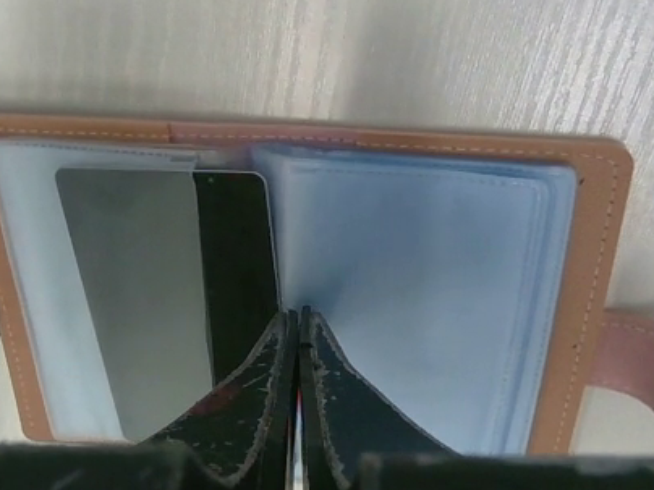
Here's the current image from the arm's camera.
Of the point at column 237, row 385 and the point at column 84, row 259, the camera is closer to the point at column 237, row 385.
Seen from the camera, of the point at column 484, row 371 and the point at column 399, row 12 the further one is the point at column 484, row 371.
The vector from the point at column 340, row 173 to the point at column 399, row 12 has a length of 0.04 metres.
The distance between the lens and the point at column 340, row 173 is 0.14 metres.
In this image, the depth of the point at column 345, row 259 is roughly 0.15 metres.
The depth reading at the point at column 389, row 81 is 0.13 metres.
